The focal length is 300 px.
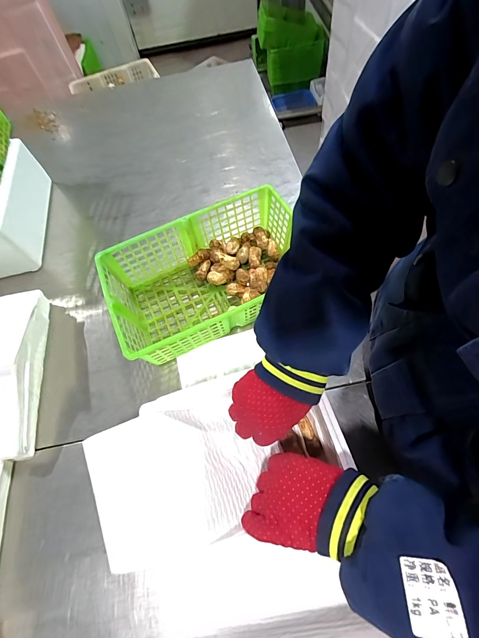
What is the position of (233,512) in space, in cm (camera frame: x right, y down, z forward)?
(-0.7, 21.9, 34.0)

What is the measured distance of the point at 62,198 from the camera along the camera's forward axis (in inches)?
27.98

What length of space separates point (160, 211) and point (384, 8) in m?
0.892

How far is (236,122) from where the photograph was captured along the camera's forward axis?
2.647 feet

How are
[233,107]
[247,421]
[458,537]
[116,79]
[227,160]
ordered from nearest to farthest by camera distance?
[458,537] < [247,421] < [227,160] < [233,107] < [116,79]

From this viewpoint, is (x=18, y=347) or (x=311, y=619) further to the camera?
(x=18, y=347)

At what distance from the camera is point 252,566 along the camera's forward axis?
0.419 m

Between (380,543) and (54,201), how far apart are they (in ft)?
2.728

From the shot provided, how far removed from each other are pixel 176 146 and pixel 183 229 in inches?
15.01

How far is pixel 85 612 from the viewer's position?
391 mm

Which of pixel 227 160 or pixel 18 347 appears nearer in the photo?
pixel 18 347

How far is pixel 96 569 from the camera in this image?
1.353 feet

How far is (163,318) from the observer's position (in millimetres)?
566

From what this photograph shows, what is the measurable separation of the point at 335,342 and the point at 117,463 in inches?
12.07

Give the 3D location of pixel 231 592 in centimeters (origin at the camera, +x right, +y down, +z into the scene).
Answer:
(-1.1, 36.2, 39.8)

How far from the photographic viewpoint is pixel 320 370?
0.976ft

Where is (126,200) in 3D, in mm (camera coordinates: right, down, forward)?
(-265, -278, 704)

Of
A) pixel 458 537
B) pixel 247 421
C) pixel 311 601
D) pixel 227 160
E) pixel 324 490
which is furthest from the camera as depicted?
pixel 227 160

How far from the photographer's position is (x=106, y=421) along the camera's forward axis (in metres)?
0.497

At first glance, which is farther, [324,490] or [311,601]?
[311,601]

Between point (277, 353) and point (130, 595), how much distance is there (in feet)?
1.271

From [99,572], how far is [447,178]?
57.9 cm

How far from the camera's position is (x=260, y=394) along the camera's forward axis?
1.081 feet
